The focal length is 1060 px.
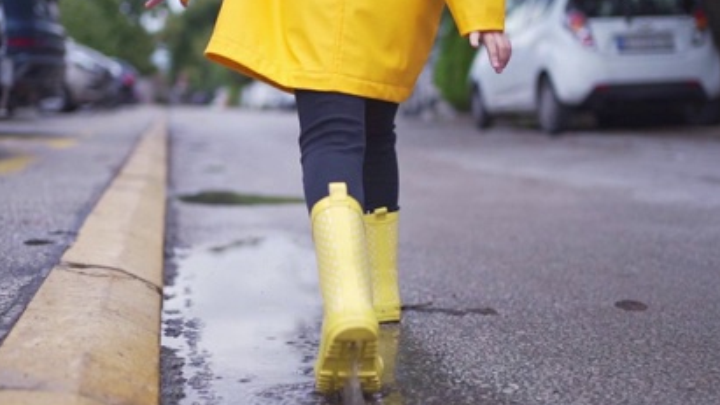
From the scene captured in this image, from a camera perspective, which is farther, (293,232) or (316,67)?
(293,232)

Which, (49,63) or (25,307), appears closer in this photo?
(25,307)

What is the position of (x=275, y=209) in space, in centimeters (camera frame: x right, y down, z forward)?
(-44, 4, 555)

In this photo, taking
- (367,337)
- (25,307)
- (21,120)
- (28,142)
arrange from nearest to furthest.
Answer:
1. (367,337)
2. (25,307)
3. (28,142)
4. (21,120)

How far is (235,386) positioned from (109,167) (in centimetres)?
432

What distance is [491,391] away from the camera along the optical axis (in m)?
2.38

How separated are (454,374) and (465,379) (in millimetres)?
45

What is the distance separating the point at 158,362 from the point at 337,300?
0.57m

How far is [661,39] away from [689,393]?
8.45 m

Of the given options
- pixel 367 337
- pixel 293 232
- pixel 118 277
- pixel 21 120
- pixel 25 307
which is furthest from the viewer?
pixel 21 120

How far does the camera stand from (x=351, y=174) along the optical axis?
2352 millimetres

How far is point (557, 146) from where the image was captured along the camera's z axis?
32.4ft

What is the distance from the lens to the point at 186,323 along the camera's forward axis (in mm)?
2998

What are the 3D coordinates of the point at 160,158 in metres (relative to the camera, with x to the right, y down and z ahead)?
(-1.51, -0.33, 7.91)

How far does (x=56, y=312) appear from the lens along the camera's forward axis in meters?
2.51

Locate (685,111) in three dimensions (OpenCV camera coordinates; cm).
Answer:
(357, -100, 1172)

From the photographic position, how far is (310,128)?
2.38 m

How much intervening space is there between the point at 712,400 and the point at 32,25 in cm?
822

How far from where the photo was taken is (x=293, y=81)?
2.33m

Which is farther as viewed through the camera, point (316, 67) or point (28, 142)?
point (28, 142)

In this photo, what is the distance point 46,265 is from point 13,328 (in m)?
0.78

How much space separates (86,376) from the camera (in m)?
2.06

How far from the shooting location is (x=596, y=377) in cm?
249
